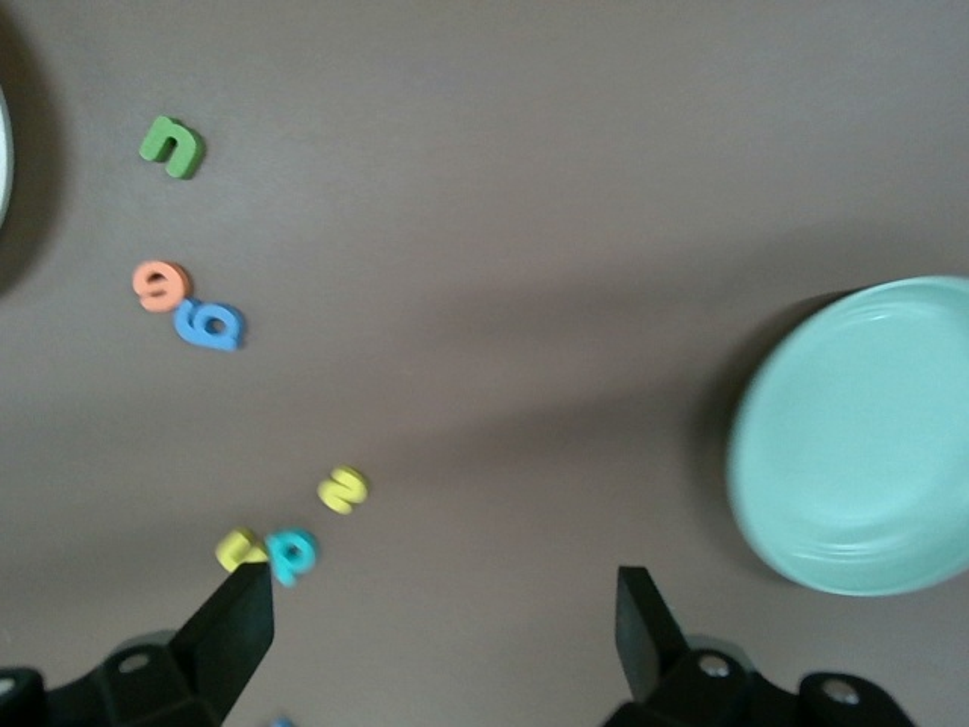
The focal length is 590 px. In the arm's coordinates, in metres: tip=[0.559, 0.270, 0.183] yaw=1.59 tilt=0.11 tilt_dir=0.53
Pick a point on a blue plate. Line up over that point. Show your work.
Blue plate: pixel (850, 450)
Where the gripper would land: (449, 403)
Gap right in the image ≈ 0.246 m
Gap up in the image ≈ -0.035 m
Image right, in the arm's axes = (cos(yaw), sin(yaw)) = (cos(1.59), sin(1.59)) = (-0.019, 1.000)
Image up, in the arm's axes = (-sin(yaw), cos(yaw)) = (-1.000, -0.019)
Move = gap right × image right + gap up × image up = 0.246 × (-0.019, 1.000) + (-0.035) × (-1.000, -0.019) = (0.030, 0.247) m
Target = tip + move = (0.559, 0.270) + (0.030, 0.247) = (0.589, 0.517) m
Length of the move = √(0.030² + 0.247²) = 0.249 m
Lined up before the move (within 0.02 m)? 0.249 ≥ 0.02, so no
